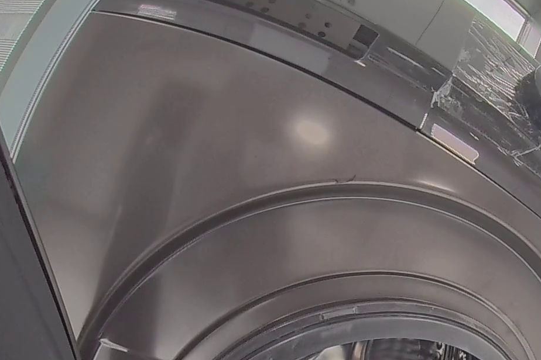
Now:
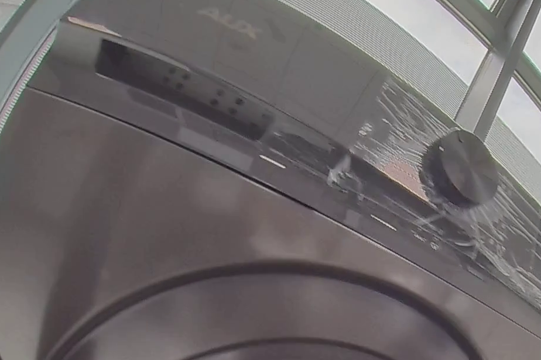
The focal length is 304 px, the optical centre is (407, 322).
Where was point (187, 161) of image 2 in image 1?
[282, 74]
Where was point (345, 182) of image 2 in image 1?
[447, 105]
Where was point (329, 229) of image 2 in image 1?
[431, 152]
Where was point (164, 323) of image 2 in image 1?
[249, 250]
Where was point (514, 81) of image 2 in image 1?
out of view
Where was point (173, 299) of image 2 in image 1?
[261, 222]
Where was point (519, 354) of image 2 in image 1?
out of view
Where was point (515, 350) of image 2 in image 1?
out of view
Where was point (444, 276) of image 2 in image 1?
[539, 212]
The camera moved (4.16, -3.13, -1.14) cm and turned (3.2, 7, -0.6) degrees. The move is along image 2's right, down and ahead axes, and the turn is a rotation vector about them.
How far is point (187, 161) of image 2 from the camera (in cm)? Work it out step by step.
Same point in image 1: (282, 74)
Lens distortion: too large to triangulate
Depth by eye ≈ 12.7 cm
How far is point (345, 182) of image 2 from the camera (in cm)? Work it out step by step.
Same point in image 1: (447, 105)
Lens distortion: too large to triangulate
Depth by eye ≈ 17.1 cm
